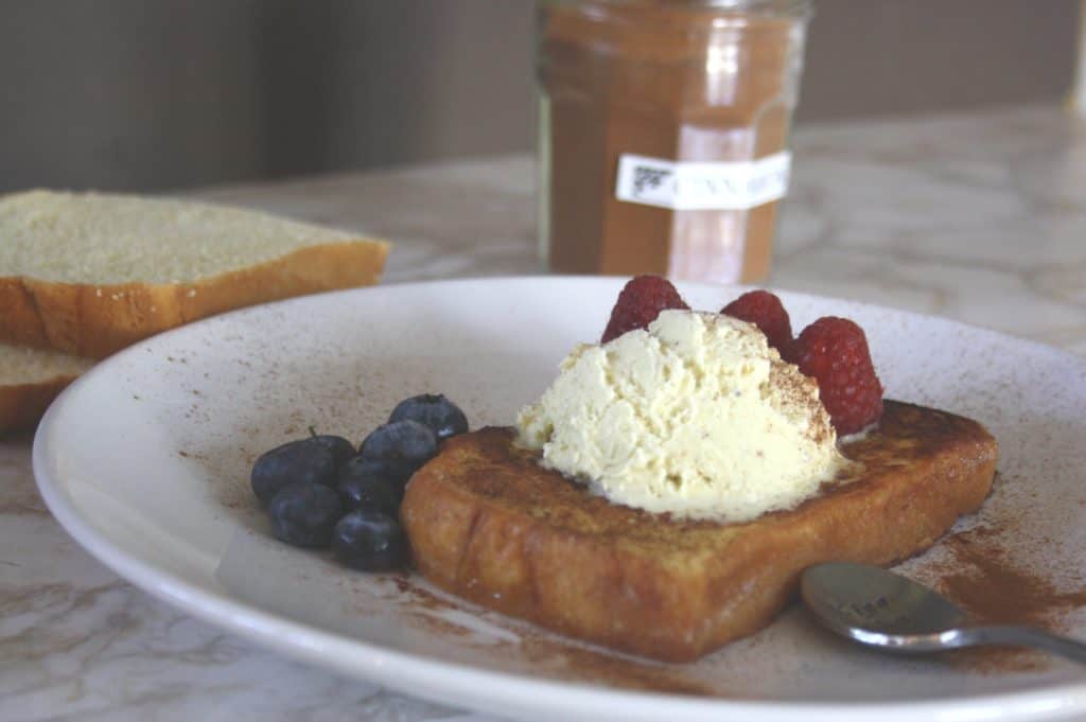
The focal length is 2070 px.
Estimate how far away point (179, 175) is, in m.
0.678
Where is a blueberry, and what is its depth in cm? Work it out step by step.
Location: (292, 467)
Endpoints: (250, 480), (334, 455)
Apparent size = √((334 − 250)² + (480 − 455)²) = 88 px
True size ≈ 1.7 cm
Distance = focal length × true size / apparent size = 2070 × 1.7 / 88 = 40.0 cm
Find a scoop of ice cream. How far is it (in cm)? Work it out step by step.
Location: (686, 421)
Endpoints: (524, 408), (833, 438)
Apparent size = √((833 − 524)² + (438 − 408)²) = 310 px
True size ≈ 5.7 cm
Distance = focal length × true size / apparent size = 2070 × 5.7 / 310 = 38.1 cm
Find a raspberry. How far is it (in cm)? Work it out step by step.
Location: (841, 371)
Endpoints: (817, 320), (864, 425)
Apparent size = √((864 − 817)² + (425 − 320)²) = 115 px
True size ≈ 2.3 cm
Distance = focal length × true size / apparent size = 2070 × 2.3 / 115 = 41.4 cm
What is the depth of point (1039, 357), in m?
0.451
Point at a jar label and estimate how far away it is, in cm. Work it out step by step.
Location: (702, 181)
Endpoints: (615, 183), (786, 181)
Apparent size = √((786 − 615)² + (183 − 181)²) = 171 px
True size ≈ 4.6 cm
Distance = focal length × true size / apparent size = 2070 × 4.6 / 171 = 55.7 cm
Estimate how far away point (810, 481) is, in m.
0.383
